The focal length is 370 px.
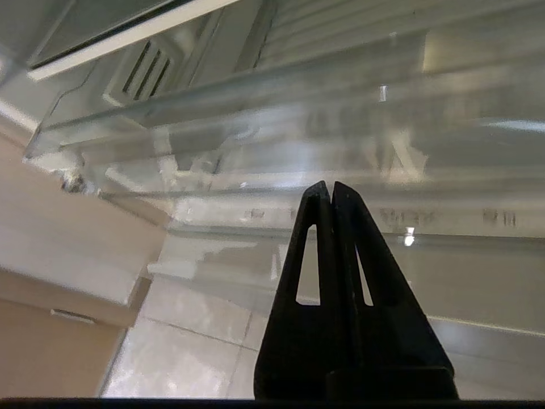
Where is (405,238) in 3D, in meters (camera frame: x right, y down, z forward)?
(0.103, 0.026, 0.278)

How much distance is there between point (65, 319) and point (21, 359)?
17.7cm

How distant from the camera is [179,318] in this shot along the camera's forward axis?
60.39 inches

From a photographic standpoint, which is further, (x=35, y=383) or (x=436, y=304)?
(x=35, y=383)

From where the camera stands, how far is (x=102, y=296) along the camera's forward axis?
157.5 centimetres

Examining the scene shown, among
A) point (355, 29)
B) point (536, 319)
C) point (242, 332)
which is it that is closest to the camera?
point (536, 319)

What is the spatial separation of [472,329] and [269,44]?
35.4 cm

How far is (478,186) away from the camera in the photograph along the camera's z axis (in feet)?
0.75

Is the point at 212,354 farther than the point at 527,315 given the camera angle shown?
Yes

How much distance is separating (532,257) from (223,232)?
11.06 inches

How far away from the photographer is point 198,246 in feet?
1.36

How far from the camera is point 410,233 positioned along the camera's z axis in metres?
0.27

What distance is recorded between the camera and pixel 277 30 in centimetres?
42.6

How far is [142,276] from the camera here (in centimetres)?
170.8

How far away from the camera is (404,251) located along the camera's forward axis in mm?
278

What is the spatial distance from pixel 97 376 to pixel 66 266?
0.49 m

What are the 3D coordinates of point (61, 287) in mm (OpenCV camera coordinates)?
(-795, 315, 1450)

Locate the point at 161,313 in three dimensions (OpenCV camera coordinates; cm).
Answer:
(-47.1, 46.7, 161.2)

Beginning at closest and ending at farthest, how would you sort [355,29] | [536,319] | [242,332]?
[536,319]
[355,29]
[242,332]

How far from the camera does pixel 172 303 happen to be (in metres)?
1.60

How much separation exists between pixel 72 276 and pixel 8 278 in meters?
0.21

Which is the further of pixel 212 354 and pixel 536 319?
pixel 212 354

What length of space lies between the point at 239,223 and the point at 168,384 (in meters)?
1.25
